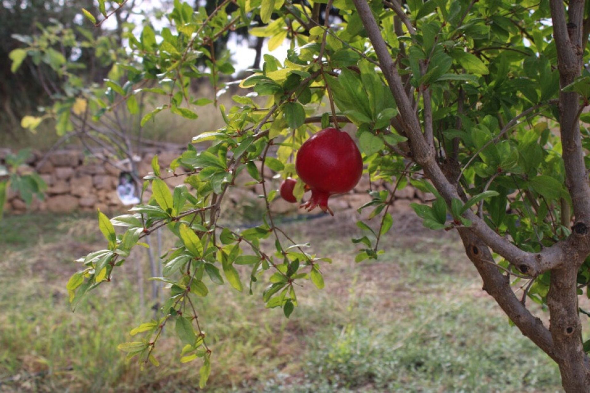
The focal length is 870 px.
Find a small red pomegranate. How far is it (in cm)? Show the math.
Location: (328, 166)
Opposite edges: (310, 210), (337, 130)
Size in the image = sqrt((337 - 310)^2 + (210 - 130)^2) = 84 px
Physical size: about 9.3 cm
Depth = focal length * physical size / size in the image = 870 * 9.3 / 84 = 96.3 cm
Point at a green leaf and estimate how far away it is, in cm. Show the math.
Location: (107, 230)
Opposite edges: (99, 210), (114, 248)
Size in the image = sqrt((114 - 99)^2 + (248 - 210)^2) = 41 px
Physical size: about 4.6 cm
Depth = focal length * physical size / size in the image = 870 * 4.6 / 41 = 97.6 cm
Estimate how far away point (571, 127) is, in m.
1.04
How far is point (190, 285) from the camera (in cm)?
100.5
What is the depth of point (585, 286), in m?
1.23
